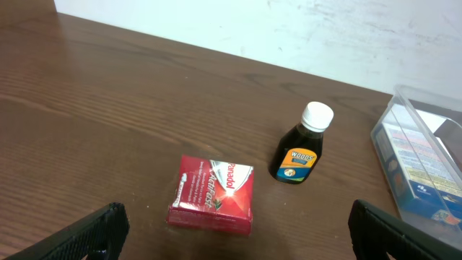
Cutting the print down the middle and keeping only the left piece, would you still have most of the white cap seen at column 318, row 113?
no

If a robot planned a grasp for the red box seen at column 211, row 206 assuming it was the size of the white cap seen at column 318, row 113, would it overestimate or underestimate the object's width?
underestimate

